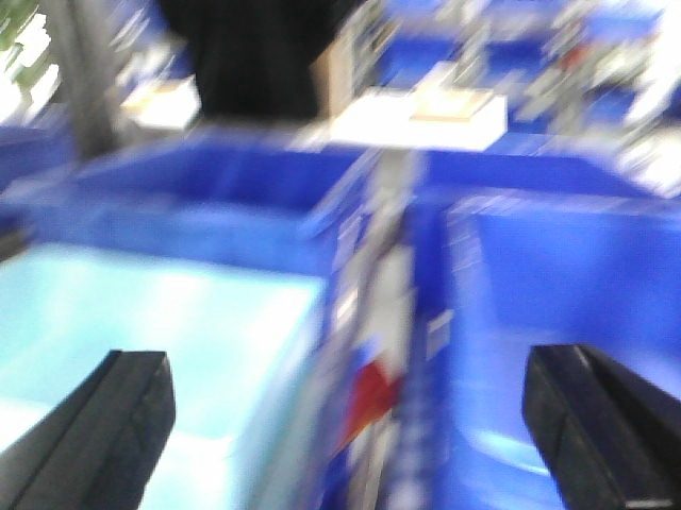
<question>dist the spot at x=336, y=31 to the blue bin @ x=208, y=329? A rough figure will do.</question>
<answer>Roughly 912 mm.</answer>
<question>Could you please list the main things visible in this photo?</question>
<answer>Blue bins, a pale light-blue bin, a red item, and two dark gripper fingers.</answer>
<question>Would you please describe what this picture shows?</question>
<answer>A blurry view between two dark gripper fingers shows several blue bins and a pale light-blue one, with something red in the gap between them and more blue shapes in the background.</answer>
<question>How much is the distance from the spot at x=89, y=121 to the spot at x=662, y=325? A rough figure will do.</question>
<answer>That's roughly 881 mm.</answer>
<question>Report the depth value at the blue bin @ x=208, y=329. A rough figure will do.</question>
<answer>Its depth is about 521 mm.</answer>
